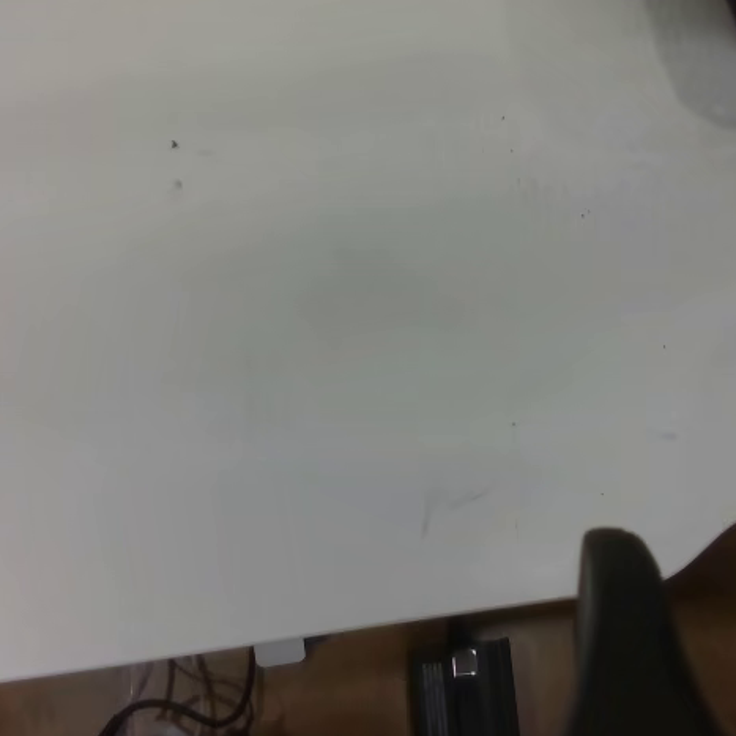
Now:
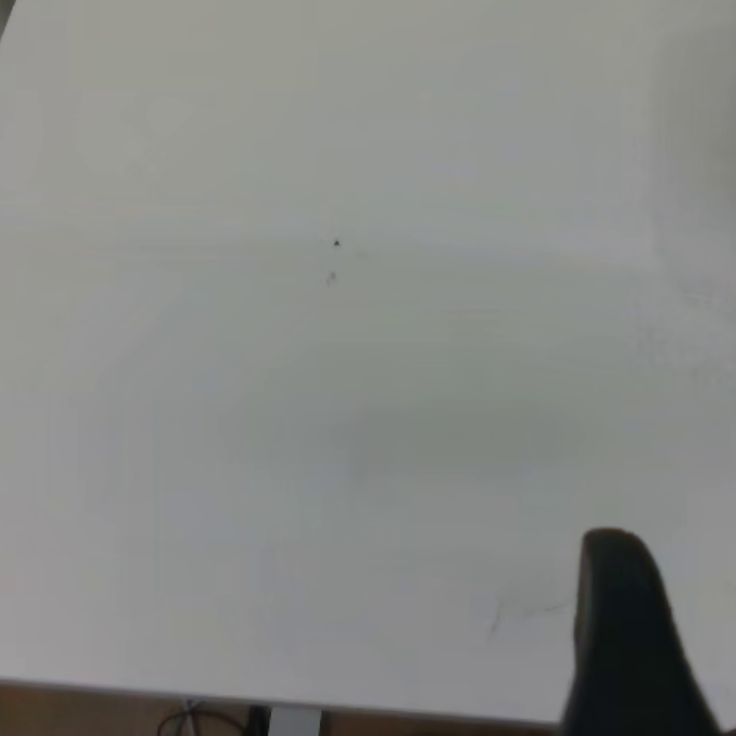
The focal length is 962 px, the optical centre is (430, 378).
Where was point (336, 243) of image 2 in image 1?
[176, 144]
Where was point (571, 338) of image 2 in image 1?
[451, 203]
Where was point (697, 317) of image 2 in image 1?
[579, 152]
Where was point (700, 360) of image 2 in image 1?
[589, 199]
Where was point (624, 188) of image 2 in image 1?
[479, 18]
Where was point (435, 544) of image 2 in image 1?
[351, 454]
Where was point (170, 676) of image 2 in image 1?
[109, 647]
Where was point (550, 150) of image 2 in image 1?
out of view
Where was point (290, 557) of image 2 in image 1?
[204, 500]
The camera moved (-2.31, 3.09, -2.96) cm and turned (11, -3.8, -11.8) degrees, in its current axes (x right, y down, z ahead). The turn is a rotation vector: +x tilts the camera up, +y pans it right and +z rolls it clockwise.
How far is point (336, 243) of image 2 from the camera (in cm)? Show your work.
Same point in image 1: (176, 144)
Lens distortion: small
With the camera's turn undone = (176, 144) rotated by (-11, 3.8, 11.8) degrees = (282, 296)
Disparity in x = 282 - 336 = -54 px
Pixels from centre = 282 - 430 = -148 px
Depth = (focal length * move right - pixels from centre * move ahead) / disparity = (962 * (-2.31) - (-148) * (-2.96)) / (-54) = (-2222.22 - 438.08) / (-54) = -2660.3 / (-54) = 49.3 cm
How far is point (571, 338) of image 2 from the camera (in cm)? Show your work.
Same point in image 1: (451, 203)
Lens distortion: small
With the camera's turn undone = (451, 203) rotated by (-11, 3.8, 11.8) degrees = (530, 402)
Disparity in y = 402 - 338 = 64 px
Pixels from centre = 402 - 378 = 24 px
Depth = (focal length * move down - pixels from centre * move ahead) / disparity = (962 * 3.09 - 24 * (-2.96)) / 64 = (2972.58 - (-71.04)) / 64 = 3043.62 / 64 = 47.6 cm
